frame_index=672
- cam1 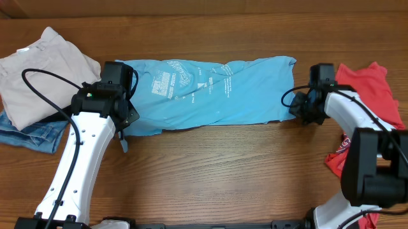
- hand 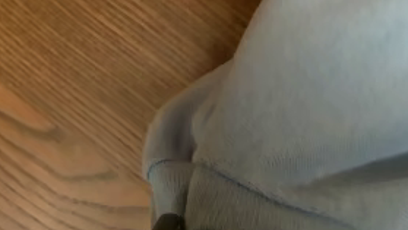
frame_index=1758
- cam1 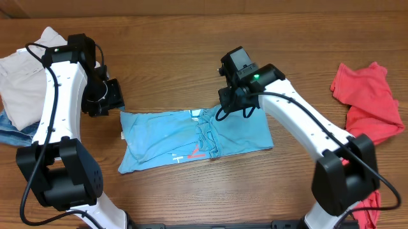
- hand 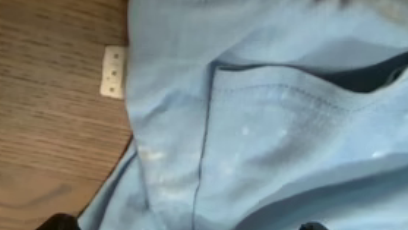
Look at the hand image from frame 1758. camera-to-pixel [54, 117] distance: 22.4 cm
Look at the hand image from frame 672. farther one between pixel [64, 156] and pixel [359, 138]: pixel [64, 156]
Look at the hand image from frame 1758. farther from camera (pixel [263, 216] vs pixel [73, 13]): pixel [263, 216]
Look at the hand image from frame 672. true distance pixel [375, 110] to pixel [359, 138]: 1.4 cm
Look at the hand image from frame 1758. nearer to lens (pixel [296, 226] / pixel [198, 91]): pixel [198, 91]
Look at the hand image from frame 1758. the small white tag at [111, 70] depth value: 21.3 cm
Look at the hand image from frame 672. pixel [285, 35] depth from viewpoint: 20.5 cm
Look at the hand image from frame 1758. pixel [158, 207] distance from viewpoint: 24.8 cm
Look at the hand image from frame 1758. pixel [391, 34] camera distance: 21.2 cm
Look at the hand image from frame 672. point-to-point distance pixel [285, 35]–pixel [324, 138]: 4.7 cm
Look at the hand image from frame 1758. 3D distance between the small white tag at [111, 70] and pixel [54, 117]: 3.7 cm
